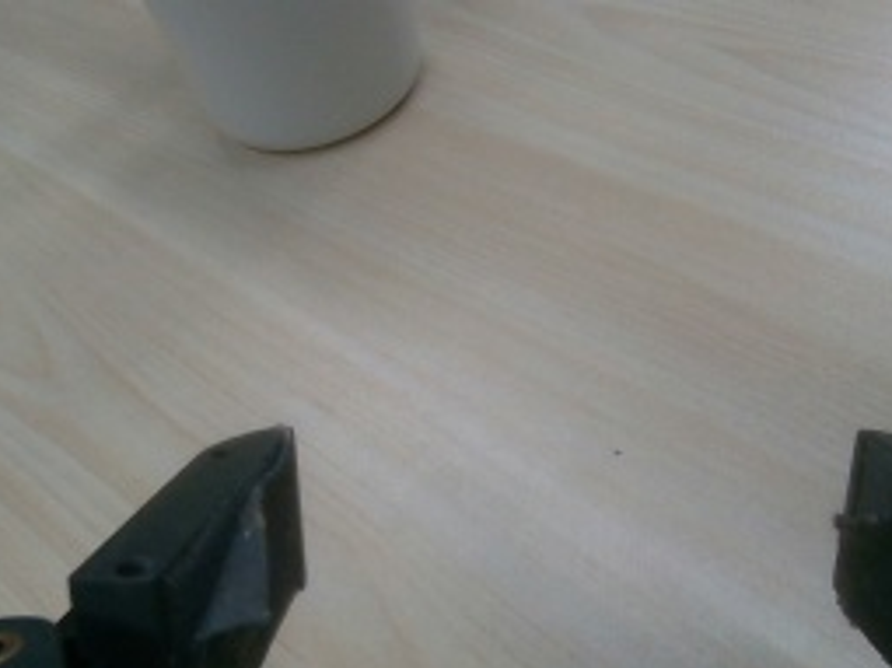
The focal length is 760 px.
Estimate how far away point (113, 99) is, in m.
0.265
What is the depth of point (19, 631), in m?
0.063
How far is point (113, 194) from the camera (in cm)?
23.5
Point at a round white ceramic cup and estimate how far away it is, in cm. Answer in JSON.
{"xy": [288, 57], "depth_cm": 20.7}
